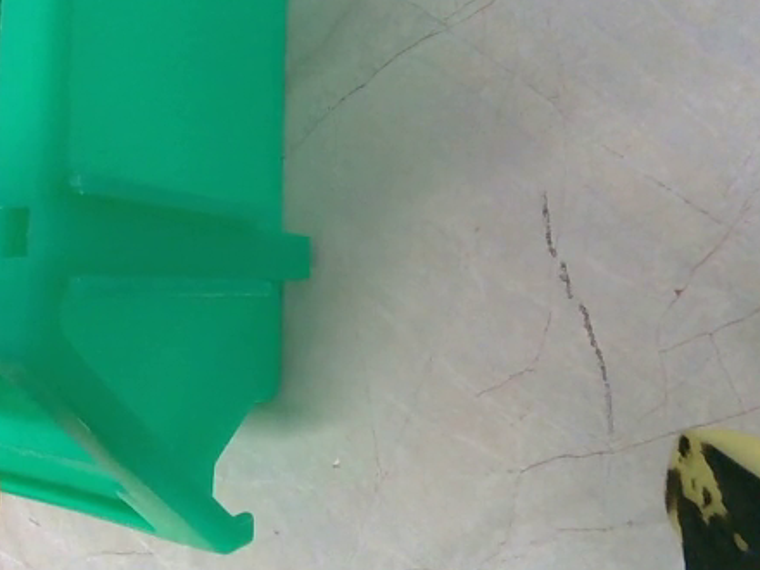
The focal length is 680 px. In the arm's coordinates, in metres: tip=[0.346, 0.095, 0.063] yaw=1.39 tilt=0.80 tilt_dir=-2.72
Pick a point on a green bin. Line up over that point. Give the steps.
Green bin: at (44, 270)
Going straight down, the gripper lands at: (457, 421)
Gap right in the image ≈ -0.027 m
Gap up in the image ≈ 0.027 m
Image right, in the arm's axes = (cos(yaw), sin(yaw)) = (cos(1.39), sin(1.39)) = (0.180, 0.984)
Image up, in the arm's axes = (-sin(yaw), cos(yaw)) = (-0.984, 0.180)
Move = gap right * image right + gap up * image up = -0.027 * (0.180, 0.984) + 0.027 * (-0.984, 0.180) = (-0.031, -0.022) m
New position = tip + move = (0.346, 0.095) + (-0.031, -0.022) = (0.315, 0.073) m
Distance to move = sqrt((-0.031)^2 + (-0.022)^2) = 0.038 m
Lined up already (within 0.02 m)? 0.038 >= 0.02, so no
